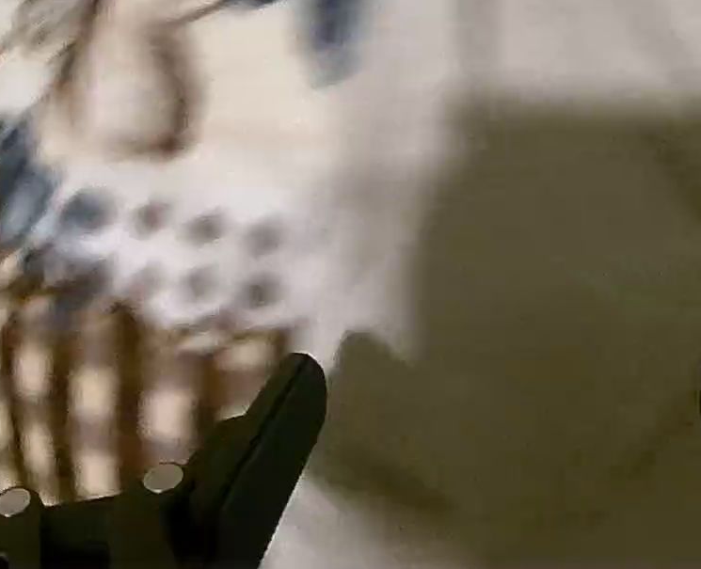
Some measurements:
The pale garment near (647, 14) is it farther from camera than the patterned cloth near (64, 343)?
No.
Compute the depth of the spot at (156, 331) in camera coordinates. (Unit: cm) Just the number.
16.3
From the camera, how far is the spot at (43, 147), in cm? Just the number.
17.5
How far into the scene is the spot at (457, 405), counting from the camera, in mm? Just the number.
142
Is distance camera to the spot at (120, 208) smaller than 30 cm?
Yes.
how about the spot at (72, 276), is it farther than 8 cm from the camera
Yes.
